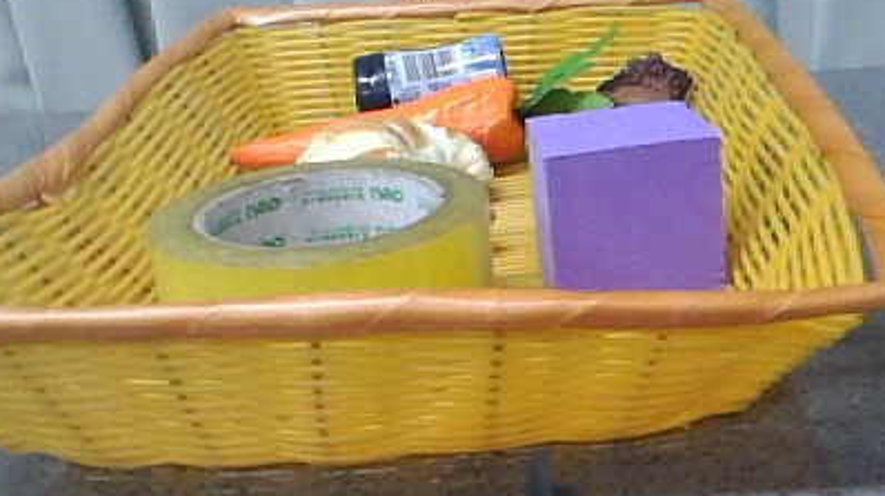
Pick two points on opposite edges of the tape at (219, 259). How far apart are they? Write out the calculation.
Real span ~ 10.6 cm
Edges: (147, 237), (487, 218)
Span in the image = sqrt((487 - 147)**2 + (237 - 218)**2) = 341 px
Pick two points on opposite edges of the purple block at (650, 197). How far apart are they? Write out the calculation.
Real span ~ 6.2 cm
Edges: (537, 202), (721, 194)
Span in the image = sqrt((721 - 537)**2 + (202 - 194)**2) = 184 px
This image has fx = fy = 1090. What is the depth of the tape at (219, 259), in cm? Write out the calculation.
Depth = focal length * real span / span in the image = 1090 * 10.6 / 341 = 33.9 cm
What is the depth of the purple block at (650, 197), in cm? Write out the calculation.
Depth = focal length * real span / span in the image = 1090 * 6.2 / 184 = 36.7 cm
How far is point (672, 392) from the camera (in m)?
0.298
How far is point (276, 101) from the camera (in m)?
0.605
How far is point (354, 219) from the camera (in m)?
0.403
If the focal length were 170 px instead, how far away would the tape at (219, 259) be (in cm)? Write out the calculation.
Depth = focal length * real span / span in the image = 170 * 10.6 / 341 = 5.3 cm
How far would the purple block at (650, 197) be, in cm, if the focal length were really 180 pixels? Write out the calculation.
Depth = focal length * real span / span in the image = 180 * 6.2 / 184 = 6.1 cm
